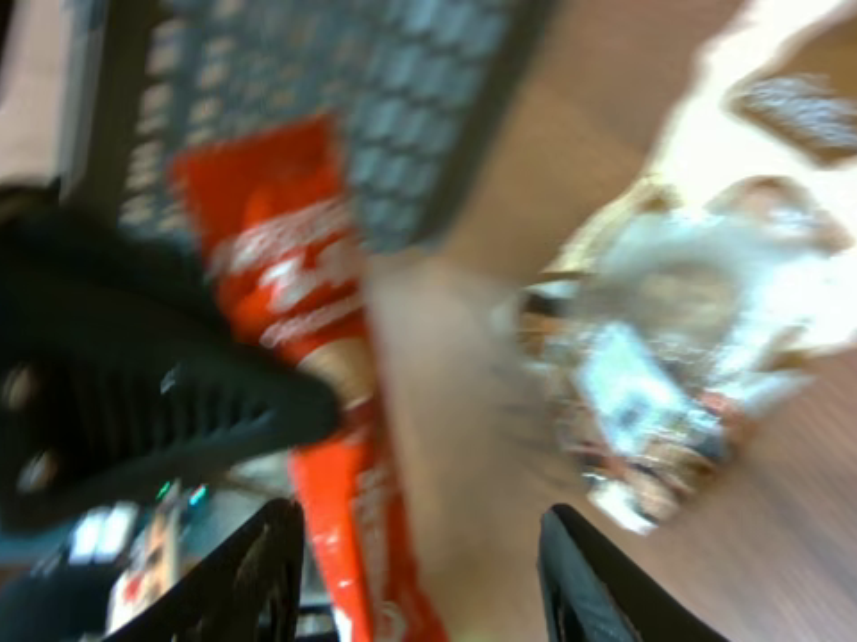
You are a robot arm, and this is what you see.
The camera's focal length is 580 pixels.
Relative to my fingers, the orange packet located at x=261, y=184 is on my left.
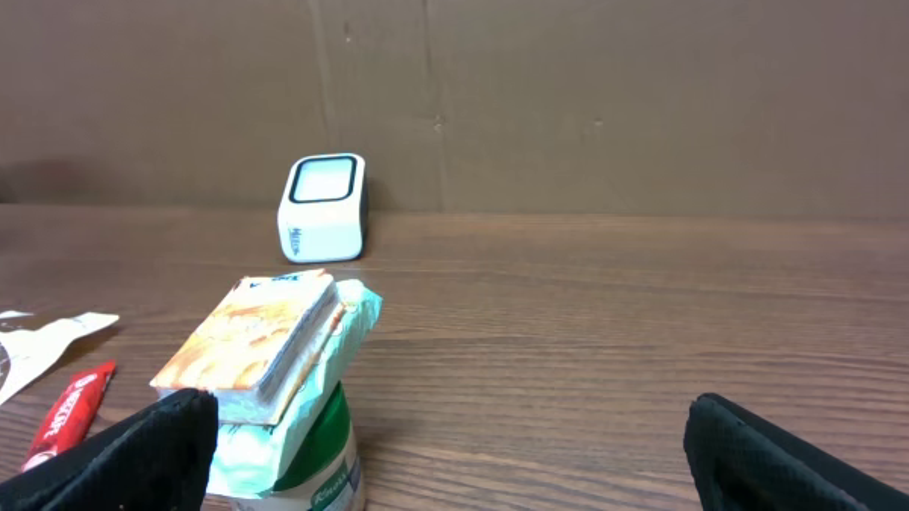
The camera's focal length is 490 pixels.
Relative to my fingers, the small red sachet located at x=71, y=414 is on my left.
